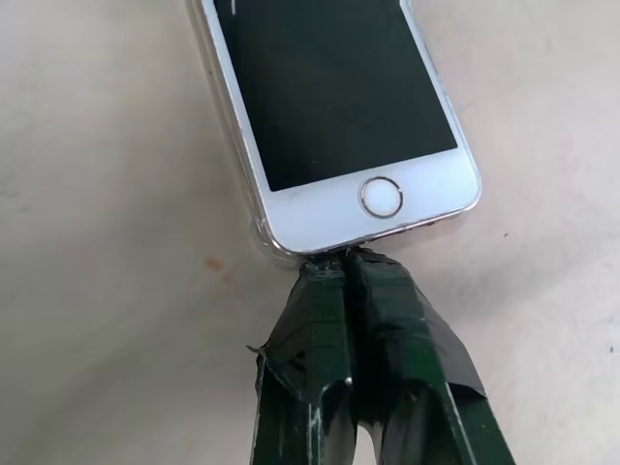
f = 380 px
**Question:** camera to the surface at (265,56) distance pls
Reply in plain English.
**Answer:** Seen from the camera, the surface at (265,56) lies at a depth of 96 mm.

**Question:** Is the surface at (105,299) in excess of 180 mm from the lens?
**Answer:** No.

**Question:** What depth would a depth sensor at the camera report for the surface at (84,364)? Reply in plain English.
**Answer:** The surface at (84,364) appears at a camera distance of 84 mm.

**Question:** Need depth of the surface at (183,343) from the camera. Reply in plain English.
**Answer:** The camera sees the surface at (183,343) at a depth of 88 mm.

**Question:** Find the depth of the surface at (182,318). Reply in plain English.
**Answer:** From the lens, the surface at (182,318) is about 90 mm away.

**Question:** In the actual world, the surface at (84,364) is how far from the surface at (105,299)? Reply in plain English.
**Answer:** A straight line from the surface at (84,364) to the surface at (105,299) would be 15 mm long.

**Question:** How far off is the surface at (453,292) from whoever took this picture? Reply in plain English.
**Answer:** Along the camera's viewing axis, the surface at (453,292) is 109 mm out.

**Question:** Estimate the camera's range to the surface at (406,46). Reply in plain English.
**Answer:** The distance from the camera to the surface at (406,46) is 107 mm.

